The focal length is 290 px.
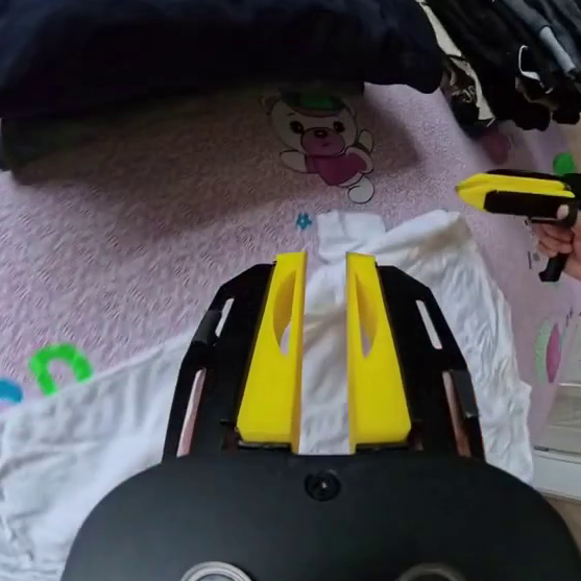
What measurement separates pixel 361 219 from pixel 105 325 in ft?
0.739

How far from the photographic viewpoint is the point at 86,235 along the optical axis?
16.5 centimetres

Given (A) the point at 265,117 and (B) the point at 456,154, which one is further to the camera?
(B) the point at 456,154

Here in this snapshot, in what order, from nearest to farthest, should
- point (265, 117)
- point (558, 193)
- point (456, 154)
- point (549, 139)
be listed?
point (558, 193) → point (265, 117) → point (456, 154) → point (549, 139)

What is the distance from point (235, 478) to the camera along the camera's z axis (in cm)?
5.2

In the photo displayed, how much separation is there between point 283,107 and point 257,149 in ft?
0.180

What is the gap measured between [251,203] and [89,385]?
170 mm

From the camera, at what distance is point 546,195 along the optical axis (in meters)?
0.160

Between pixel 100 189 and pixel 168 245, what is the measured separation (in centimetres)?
6.2

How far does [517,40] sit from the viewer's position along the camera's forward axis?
18.7 centimetres

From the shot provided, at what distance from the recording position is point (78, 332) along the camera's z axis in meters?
0.161

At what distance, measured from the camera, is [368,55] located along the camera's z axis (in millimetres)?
171

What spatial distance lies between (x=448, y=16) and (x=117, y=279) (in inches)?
19.33

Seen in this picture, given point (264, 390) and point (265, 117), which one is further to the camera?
point (265, 117)

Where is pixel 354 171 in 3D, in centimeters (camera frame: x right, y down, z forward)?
(6.0, -11.5, 26.3)

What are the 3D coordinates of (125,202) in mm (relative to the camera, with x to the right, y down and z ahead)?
(-113, -55, 178)

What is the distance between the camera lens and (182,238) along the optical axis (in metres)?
0.194

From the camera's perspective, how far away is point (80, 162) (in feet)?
0.534

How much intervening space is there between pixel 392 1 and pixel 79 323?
342 millimetres

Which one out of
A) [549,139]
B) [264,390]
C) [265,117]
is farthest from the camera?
[549,139]

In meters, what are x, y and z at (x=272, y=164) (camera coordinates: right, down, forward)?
(-0.017, -0.102, 0.226)

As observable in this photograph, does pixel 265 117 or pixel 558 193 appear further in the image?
pixel 265 117

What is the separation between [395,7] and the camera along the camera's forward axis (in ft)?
0.538
